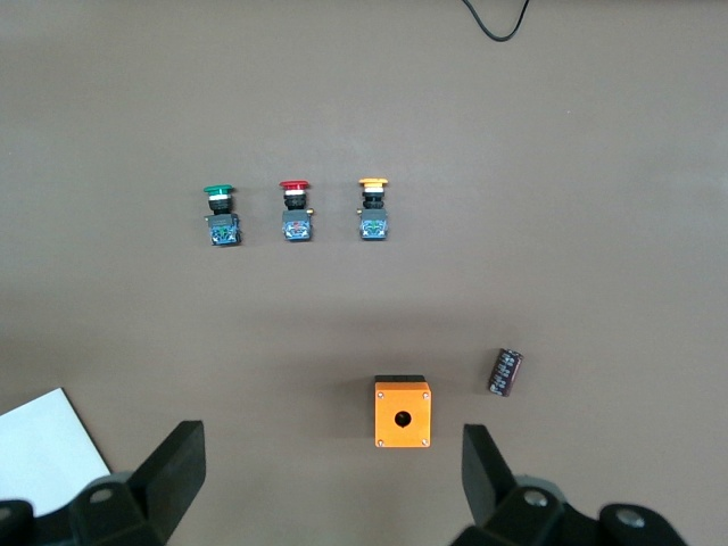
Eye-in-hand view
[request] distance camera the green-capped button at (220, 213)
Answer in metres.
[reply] Approximately 0.585 metres
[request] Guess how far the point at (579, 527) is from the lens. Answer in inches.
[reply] Approximately 4.0 inches
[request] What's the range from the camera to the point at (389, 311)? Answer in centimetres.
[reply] Approximately 62.3 centimetres
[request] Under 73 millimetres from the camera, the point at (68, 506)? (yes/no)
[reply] No
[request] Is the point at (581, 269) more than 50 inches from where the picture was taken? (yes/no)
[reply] No
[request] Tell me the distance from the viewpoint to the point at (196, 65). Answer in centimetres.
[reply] Approximately 58.7 centimetres
